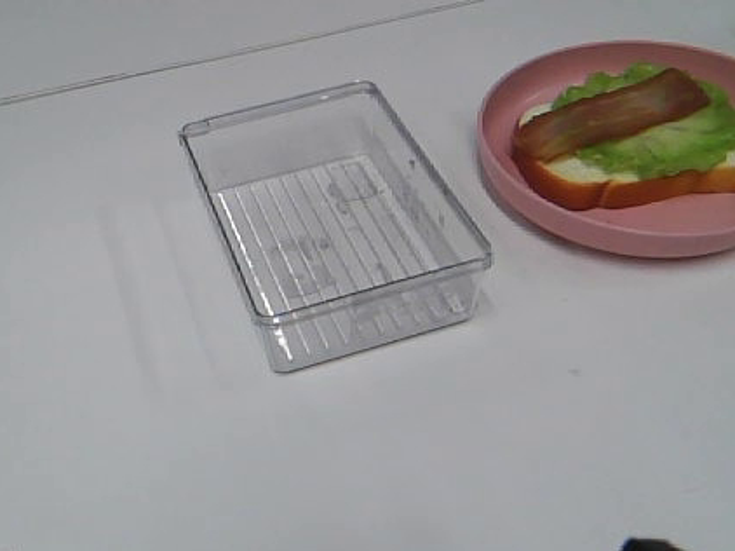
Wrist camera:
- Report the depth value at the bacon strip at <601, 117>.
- The camera is 55.2 centimetres from the bacon strip at <601, 117>.
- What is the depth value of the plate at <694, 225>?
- About 52.5 centimetres from the camera.
